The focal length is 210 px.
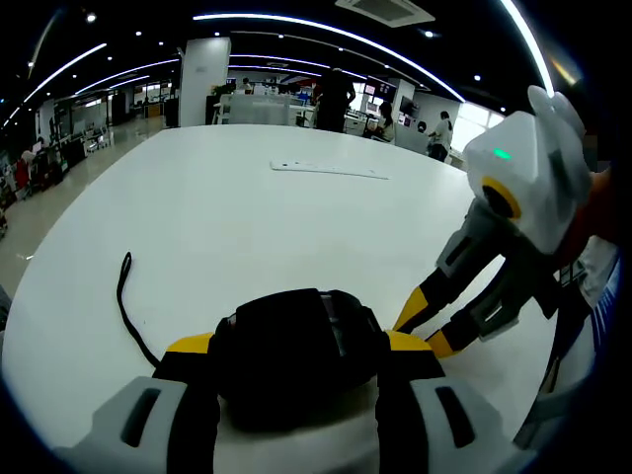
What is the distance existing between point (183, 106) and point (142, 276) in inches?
215.91

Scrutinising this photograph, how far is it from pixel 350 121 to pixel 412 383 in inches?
141.52

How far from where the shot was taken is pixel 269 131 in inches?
28.32

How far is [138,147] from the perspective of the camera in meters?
0.465

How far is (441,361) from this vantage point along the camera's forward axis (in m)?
0.139

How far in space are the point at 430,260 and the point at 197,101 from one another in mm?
5563

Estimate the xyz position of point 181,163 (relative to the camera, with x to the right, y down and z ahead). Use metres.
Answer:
(-0.275, -0.170, 0.373)

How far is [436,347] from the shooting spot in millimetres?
112

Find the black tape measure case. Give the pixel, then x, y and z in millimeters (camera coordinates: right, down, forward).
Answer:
(297,356), at (-3, 41, 66)

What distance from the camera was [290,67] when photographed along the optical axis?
15.627 ft

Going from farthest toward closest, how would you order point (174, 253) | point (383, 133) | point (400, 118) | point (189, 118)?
point (189, 118) → point (400, 118) → point (383, 133) → point (174, 253)

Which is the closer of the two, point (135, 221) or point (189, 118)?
point (135, 221)

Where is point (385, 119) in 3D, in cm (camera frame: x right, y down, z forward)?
(119.5, -185.0, 263.2)

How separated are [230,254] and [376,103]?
400.3 cm

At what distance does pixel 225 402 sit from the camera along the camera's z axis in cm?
9.7

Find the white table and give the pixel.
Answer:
(248, 218)

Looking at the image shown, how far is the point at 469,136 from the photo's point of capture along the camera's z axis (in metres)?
3.997

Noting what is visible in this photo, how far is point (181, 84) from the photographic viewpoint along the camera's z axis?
3215 mm

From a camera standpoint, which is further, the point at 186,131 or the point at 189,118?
the point at 189,118
